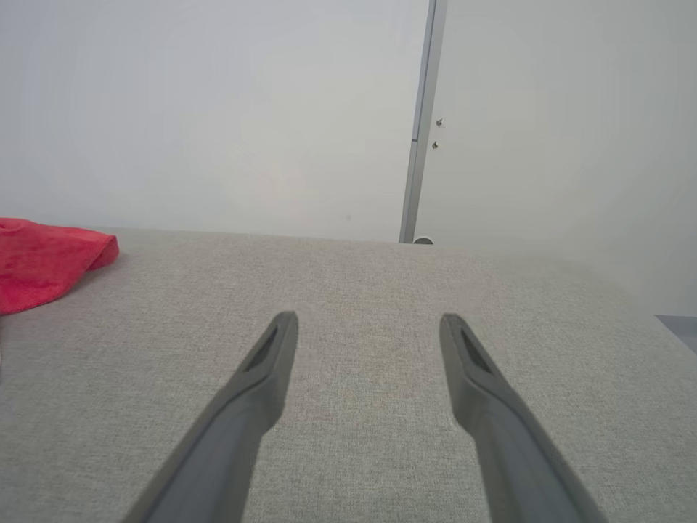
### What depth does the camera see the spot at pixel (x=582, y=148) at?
25.5 inches

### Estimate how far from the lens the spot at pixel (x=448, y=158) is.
26.4 inches

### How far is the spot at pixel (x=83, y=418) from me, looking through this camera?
7.9 inches

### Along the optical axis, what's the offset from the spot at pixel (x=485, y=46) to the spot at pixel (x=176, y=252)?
-8.0 inches

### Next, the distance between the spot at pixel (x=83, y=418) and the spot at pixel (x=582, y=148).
31.3 inches

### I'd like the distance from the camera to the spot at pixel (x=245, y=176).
24.8 inches

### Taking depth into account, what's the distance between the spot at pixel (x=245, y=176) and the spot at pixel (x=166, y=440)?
20.0 inches

